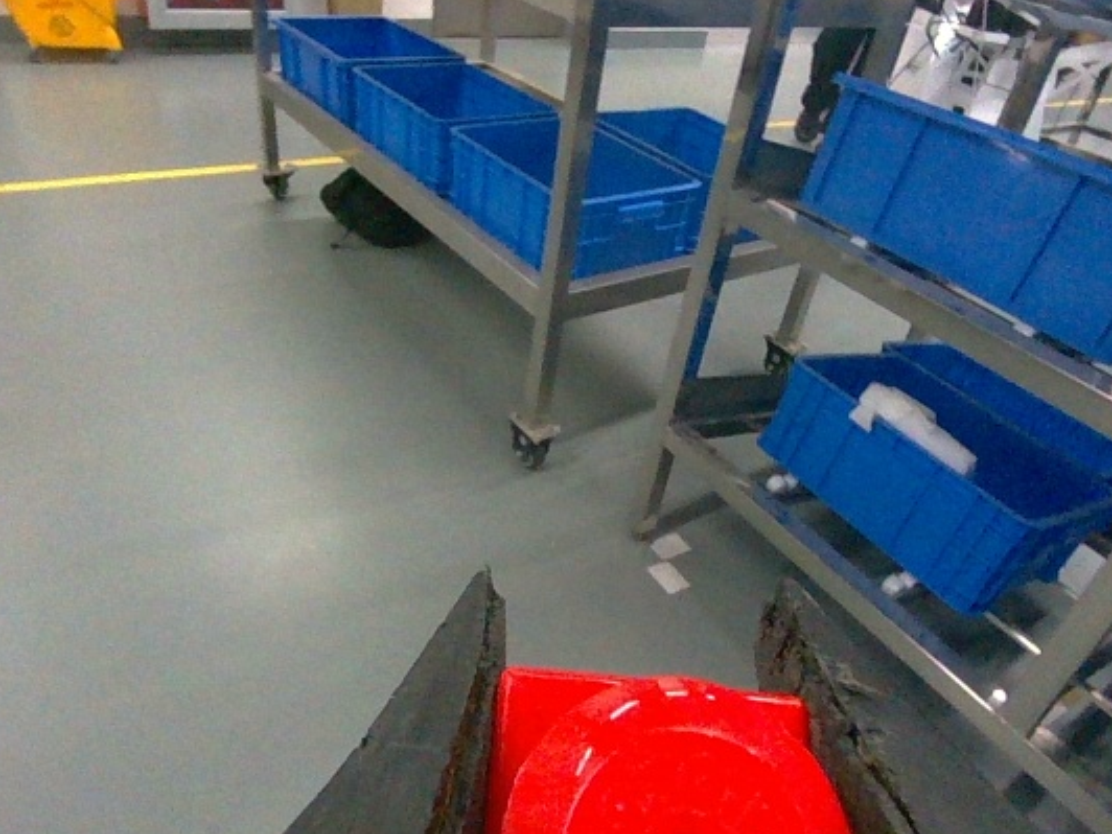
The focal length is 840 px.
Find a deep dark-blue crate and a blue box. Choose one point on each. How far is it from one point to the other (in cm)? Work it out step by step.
Deep dark-blue crate: pixel (640, 201), depth ≈ 152.1 cm
Blue box: pixel (1092, 253), depth ≈ 87.4 cm
Offset across the image ≈ 46.1 cm
Depth offset = 152.1 − 87.4 = 64.7 cm
Straight-line distance = √(offset across the image² + depth offset²) = √(46.1² + 64.7²) = 79.4 cm
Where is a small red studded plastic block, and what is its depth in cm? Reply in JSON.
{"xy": [659, 782], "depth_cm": 6.9}
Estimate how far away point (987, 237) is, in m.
0.957
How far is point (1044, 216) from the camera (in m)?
0.904
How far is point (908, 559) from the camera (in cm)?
119.5
